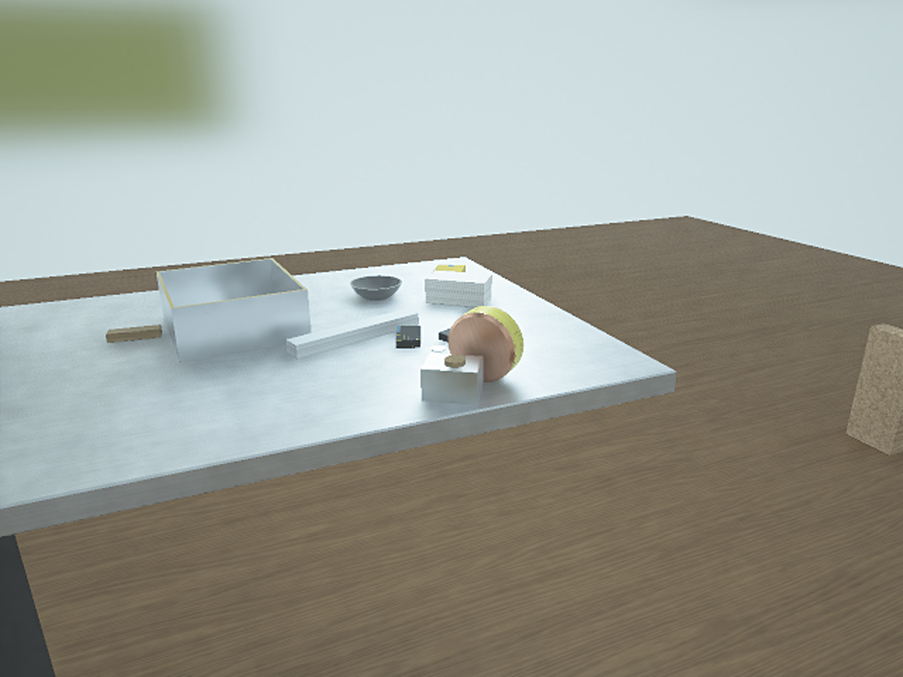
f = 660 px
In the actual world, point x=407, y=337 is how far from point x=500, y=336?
approx. 18.2cm

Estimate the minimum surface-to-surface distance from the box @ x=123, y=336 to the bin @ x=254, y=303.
approx. 0.8cm

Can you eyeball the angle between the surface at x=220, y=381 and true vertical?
approx. 90 deg

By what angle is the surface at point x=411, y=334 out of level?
approx. 2 deg

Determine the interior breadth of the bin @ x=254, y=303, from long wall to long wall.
approx. 16.1cm

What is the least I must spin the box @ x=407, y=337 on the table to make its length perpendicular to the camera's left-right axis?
approx. 2 deg

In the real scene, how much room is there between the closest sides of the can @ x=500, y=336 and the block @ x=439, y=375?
approx. 0.8cm

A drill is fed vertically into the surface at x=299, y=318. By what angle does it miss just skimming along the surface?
approx. 0 deg

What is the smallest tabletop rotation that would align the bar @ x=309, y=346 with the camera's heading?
approx. 50 deg

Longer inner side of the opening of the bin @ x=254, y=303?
approx. 18.8cm

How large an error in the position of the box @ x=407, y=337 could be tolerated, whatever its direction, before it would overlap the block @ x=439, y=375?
approx. 11.3cm

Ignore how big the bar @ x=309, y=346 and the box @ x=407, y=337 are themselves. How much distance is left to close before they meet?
approx. 0.7cm

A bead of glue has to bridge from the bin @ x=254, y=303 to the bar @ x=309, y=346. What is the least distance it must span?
approx. 2.2cm

